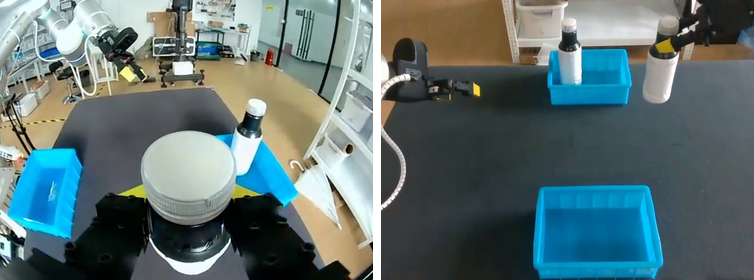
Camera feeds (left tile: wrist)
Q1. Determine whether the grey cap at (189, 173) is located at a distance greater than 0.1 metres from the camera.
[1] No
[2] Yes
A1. [1] No

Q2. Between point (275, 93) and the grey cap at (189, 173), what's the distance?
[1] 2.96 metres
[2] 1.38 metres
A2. [1] 2.96 metres

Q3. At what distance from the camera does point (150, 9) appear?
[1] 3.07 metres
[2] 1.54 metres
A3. [1] 3.07 metres

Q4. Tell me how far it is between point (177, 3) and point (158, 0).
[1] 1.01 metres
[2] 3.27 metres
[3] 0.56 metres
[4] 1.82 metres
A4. [4] 1.82 metres

